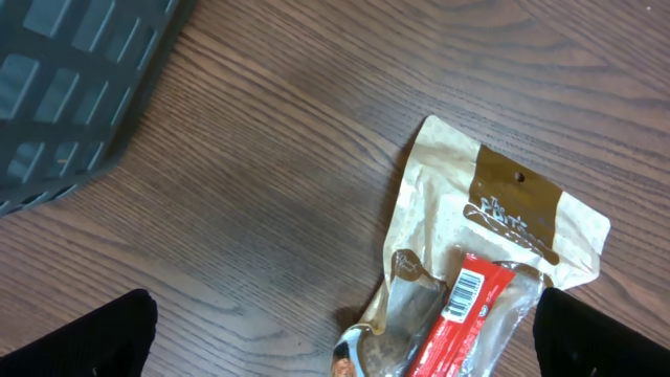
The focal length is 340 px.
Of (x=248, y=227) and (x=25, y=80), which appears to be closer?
(x=25, y=80)

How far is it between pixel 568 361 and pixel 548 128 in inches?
8.17

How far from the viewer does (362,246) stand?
25.2 cm

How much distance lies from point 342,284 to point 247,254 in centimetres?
7.5

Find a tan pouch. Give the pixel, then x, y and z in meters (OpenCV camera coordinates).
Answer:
(492, 224), at (0.099, 0.022, 0.214)

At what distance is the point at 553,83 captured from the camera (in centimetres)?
23.8

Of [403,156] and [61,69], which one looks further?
[403,156]

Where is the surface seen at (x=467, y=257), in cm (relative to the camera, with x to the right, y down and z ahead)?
(7.8, 4.0, 20.2)

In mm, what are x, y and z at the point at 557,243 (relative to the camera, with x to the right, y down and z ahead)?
(148, 36, 226)

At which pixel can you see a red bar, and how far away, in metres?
[461, 315], 0.207 metres

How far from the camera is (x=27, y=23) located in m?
0.121

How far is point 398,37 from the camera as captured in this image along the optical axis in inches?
9.35

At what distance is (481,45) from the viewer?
237 mm

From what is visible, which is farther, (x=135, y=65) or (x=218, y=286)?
(x=218, y=286)

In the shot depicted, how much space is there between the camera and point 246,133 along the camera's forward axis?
246 mm

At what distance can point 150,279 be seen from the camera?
258 mm

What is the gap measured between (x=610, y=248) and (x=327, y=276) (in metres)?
0.211

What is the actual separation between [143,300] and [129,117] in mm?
175

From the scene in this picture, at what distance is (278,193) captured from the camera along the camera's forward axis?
25.0 cm
